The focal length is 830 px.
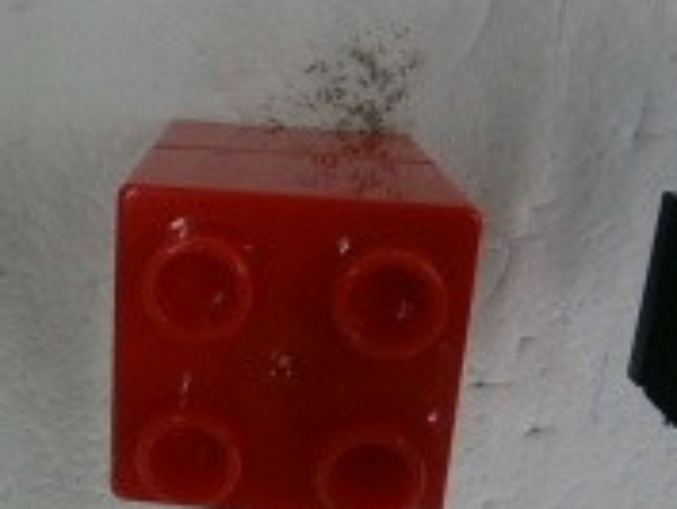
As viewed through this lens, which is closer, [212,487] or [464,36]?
[212,487]

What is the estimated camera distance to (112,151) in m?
0.10

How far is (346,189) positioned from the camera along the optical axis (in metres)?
0.07

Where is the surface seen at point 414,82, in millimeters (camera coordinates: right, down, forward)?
(9, -21, 103)

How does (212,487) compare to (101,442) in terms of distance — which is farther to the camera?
(101,442)

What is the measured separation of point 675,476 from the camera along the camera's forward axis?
12.4 centimetres

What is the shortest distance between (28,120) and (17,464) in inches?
1.98

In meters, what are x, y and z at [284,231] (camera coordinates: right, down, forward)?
(-0.005, -0.002, 0.068)

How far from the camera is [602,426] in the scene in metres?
0.12

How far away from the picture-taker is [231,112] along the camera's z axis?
102 mm

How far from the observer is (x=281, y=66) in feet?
0.33

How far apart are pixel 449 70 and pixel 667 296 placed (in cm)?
3.5

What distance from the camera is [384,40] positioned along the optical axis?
0.333ft

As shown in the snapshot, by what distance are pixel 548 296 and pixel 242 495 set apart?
0.06 m

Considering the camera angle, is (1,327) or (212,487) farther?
(1,327)

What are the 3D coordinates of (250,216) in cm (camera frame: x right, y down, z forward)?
(-0.7, -0.3, 6.7)

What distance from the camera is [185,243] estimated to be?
0.216 ft

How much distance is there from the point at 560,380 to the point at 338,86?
0.05 m

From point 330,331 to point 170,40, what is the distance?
4.7 centimetres

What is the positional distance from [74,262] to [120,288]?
4.2cm

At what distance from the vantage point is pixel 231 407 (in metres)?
0.07
